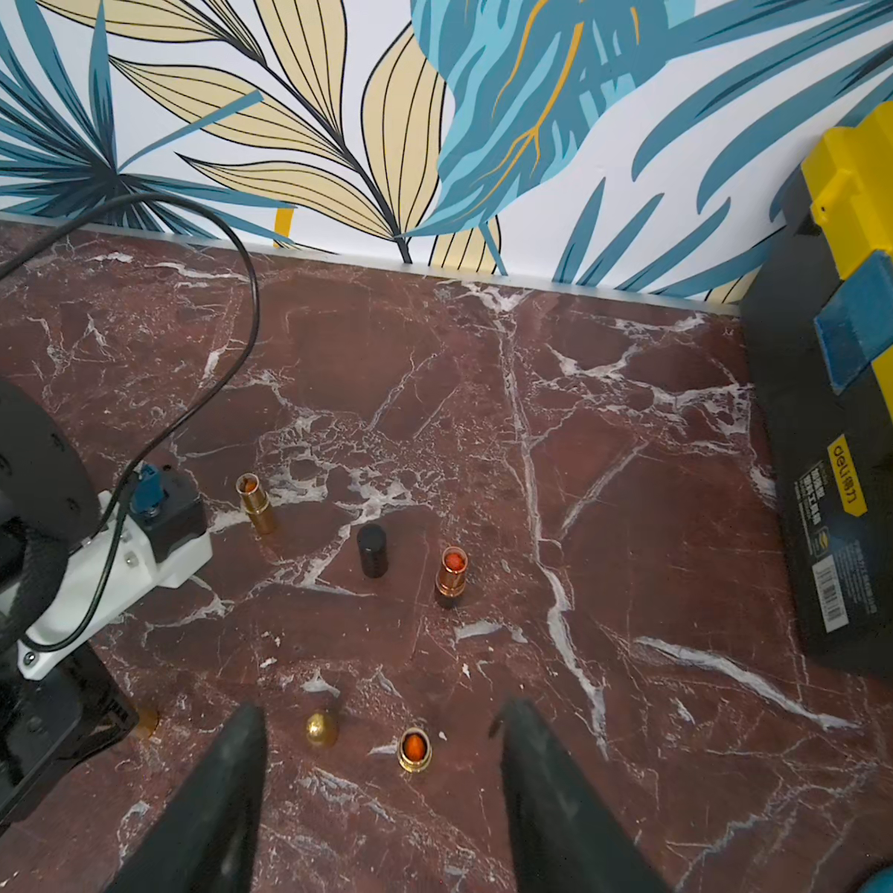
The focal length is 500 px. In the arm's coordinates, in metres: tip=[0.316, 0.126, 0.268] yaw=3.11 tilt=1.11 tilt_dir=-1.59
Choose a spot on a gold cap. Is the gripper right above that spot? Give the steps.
Gold cap: pixel (320, 726)
Where the gripper would land: (392, 811)
Gap right in the image ~ -0.041 m
Gap up in the image ~ 0.036 m
Image right, in the arm's axes = (cos(yaw), sin(yaw)) = (cos(3.11), sin(3.11)) = (-1.000, 0.032)
Image up, in the arm's axes = (-sin(yaw), cos(yaw)) = (-0.032, -1.000)
Move = gap right * image right + gap up * image up = -0.041 * (-1.000, 0.032) + 0.036 * (-0.032, -1.000) = (0.040, -0.037) m
Target = tip + move = (0.316, 0.126) + (0.040, -0.037) = (0.356, 0.089) m
Distance to move = sqrt(0.040**2 + (-0.037)**2) = 0.054 m
Lined up (within 0.02 m)? 0.054 >= 0.02, so no
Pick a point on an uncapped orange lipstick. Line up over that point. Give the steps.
Uncapped orange lipstick: pixel (415, 750)
Where the gripper would land: (392, 811)
Gap right in the image ~ 0.012 m
Gap up in the image ~ 0.022 m
Image right, in the arm's axes = (cos(yaw), sin(yaw)) = (cos(3.11), sin(3.11)) = (-1.000, 0.032)
Image up, in the arm's axes = (-sin(yaw), cos(yaw)) = (-0.032, -1.000)
Move = gap right * image right + gap up * image up = 0.012 * (-1.000, 0.032) + 0.022 * (-0.032, -1.000) = (-0.013, -0.022) m
Target = tip + move = (0.316, 0.126) + (-0.013, -0.022) = (0.303, 0.104) m
Distance to move = sqrt((-0.013)**2 + (-0.022)**2) = 0.026 m
Lined up before the move (within 0.02 m)? 0.026 >= 0.02, so no
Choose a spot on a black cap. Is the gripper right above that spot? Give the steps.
Black cap: pixel (374, 551)
Where the gripper would land: (392, 811)
Gap right in the image ~ -0.011 m
Gap up in the image ~ 0.133 m
Image right, in the arm's axes = (cos(yaw), sin(yaw)) = (cos(3.11), sin(3.11)) = (-1.000, 0.032)
Image up, in the arm's axes = (-sin(yaw), cos(yaw)) = (-0.032, -1.000)
Move = gap right * image right + gap up * image up = -0.011 * (-1.000, 0.032) + 0.133 * (-0.032, -1.000) = (0.007, -0.133) m
Target = tip + move = (0.316, 0.126) + (0.007, -0.133) = (0.323, -0.007) m
Distance to move = sqrt(0.007**2 + (-0.133)**2) = 0.133 m
Lined up (within 0.02 m)? 0.133 >= 0.02, so no
